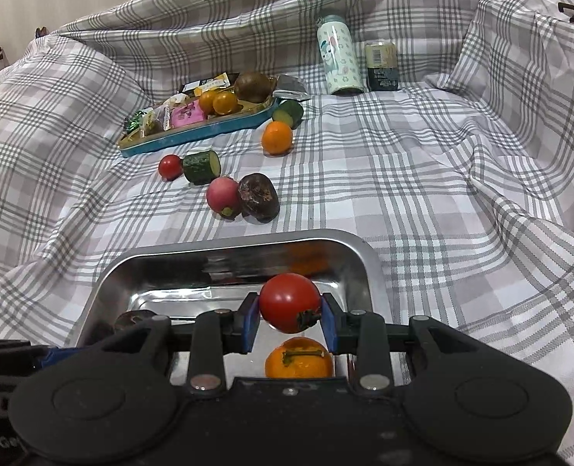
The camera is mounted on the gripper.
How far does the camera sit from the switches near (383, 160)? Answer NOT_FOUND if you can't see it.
NOT_FOUND

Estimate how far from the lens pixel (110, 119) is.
about 49.6 cm

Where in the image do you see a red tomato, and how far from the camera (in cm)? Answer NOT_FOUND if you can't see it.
(289, 302), 13.0 cm

